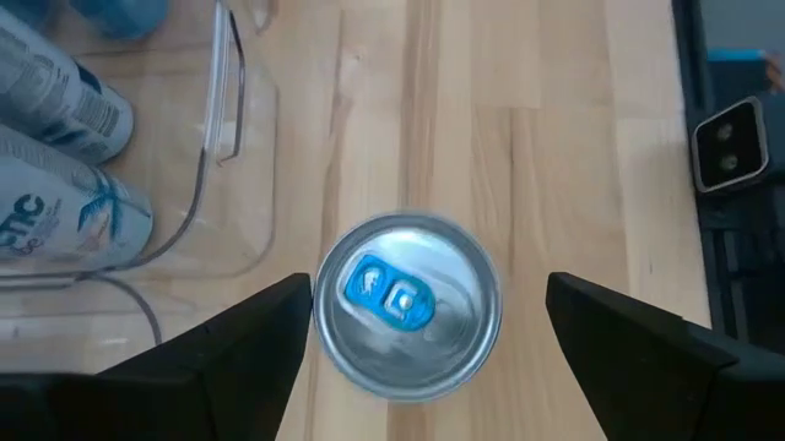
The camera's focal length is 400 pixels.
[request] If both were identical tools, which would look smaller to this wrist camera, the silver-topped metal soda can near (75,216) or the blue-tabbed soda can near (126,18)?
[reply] the blue-tabbed soda can
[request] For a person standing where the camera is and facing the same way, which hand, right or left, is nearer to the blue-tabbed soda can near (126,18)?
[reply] left
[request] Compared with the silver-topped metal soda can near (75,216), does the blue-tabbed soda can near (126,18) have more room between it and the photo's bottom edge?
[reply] yes
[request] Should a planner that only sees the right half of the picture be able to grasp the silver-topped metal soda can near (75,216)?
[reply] no
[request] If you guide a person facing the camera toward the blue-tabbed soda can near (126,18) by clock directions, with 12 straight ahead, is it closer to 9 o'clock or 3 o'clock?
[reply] 3 o'clock
